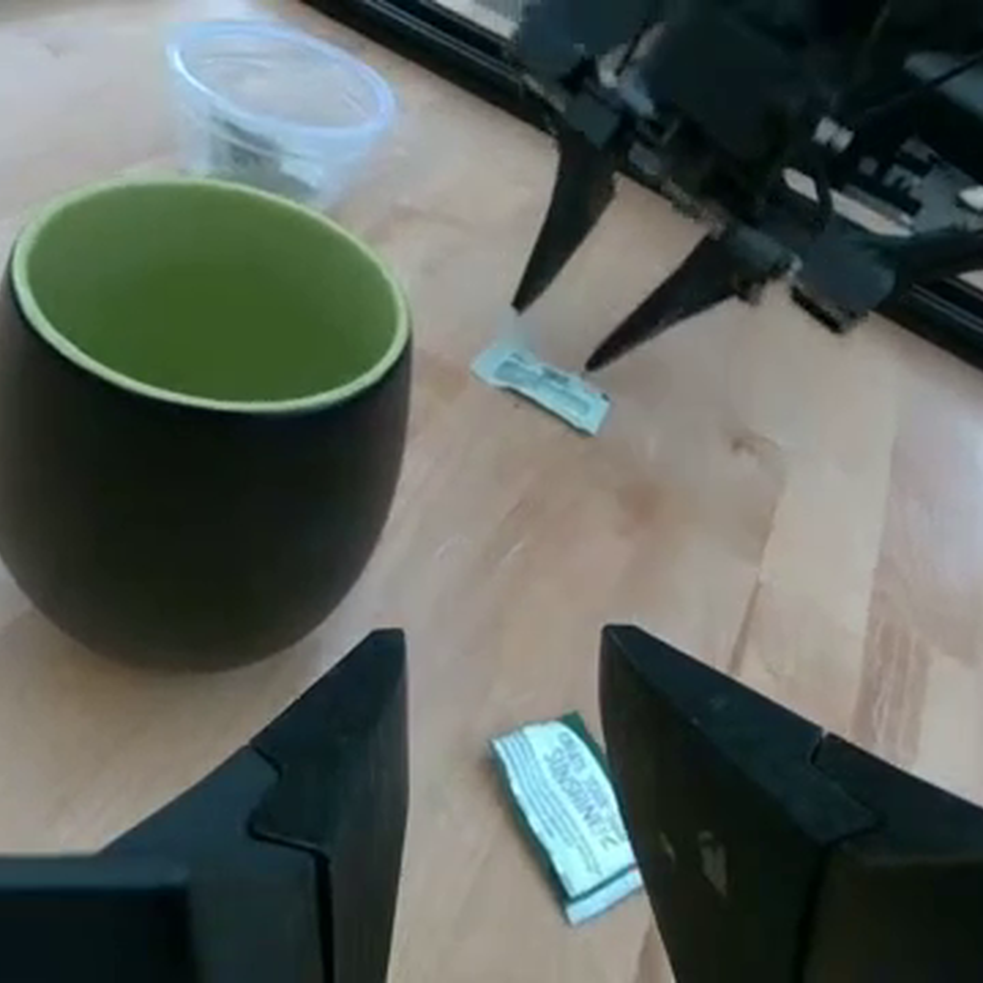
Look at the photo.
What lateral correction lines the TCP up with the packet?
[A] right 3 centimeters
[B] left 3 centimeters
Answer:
[A] right 3 centimeters
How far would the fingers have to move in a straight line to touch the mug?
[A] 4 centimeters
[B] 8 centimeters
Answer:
[B] 8 centimeters
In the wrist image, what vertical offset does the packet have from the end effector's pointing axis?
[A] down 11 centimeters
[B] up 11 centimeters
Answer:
[A] down 11 centimeters
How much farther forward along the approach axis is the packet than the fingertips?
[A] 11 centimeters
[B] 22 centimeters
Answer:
[A] 11 centimeters
